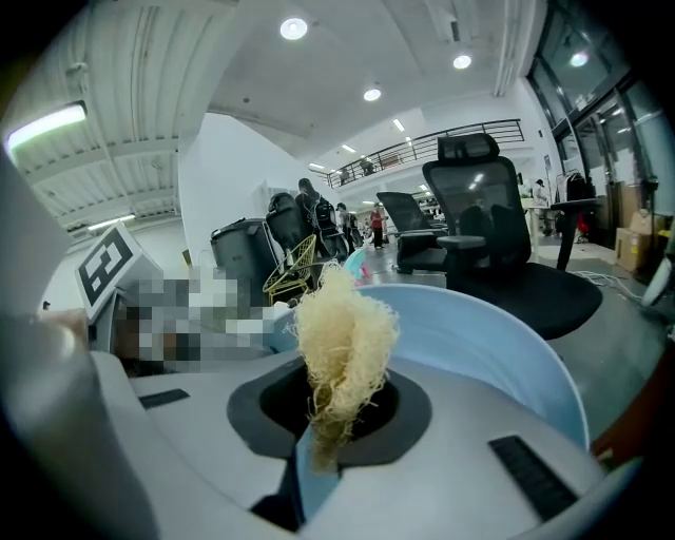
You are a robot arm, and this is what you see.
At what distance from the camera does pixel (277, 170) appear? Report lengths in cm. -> 284.8 centimeters, roughly.
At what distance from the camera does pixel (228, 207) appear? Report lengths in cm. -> 211.2 centimeters, roughly.
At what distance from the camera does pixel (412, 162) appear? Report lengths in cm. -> 398.0 centimeters, roughly.
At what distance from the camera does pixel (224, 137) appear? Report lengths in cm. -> 194.8 centimeters, roughly.
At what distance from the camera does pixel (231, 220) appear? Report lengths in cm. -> 217.0 centimeters, roughly.
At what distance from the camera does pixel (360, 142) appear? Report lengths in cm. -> 482.6 centimeters, roughly.
